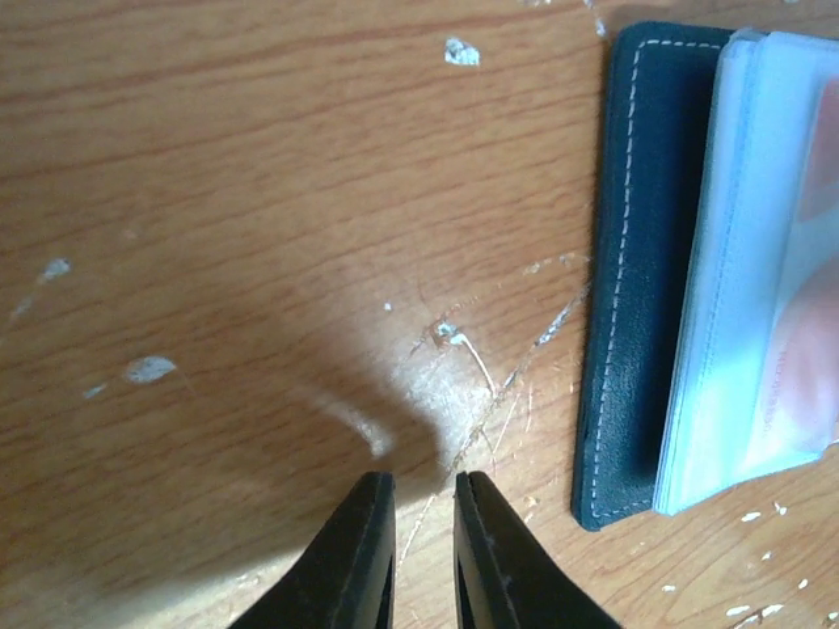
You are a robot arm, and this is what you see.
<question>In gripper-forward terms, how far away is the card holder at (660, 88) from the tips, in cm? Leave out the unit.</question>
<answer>2.8</answer>
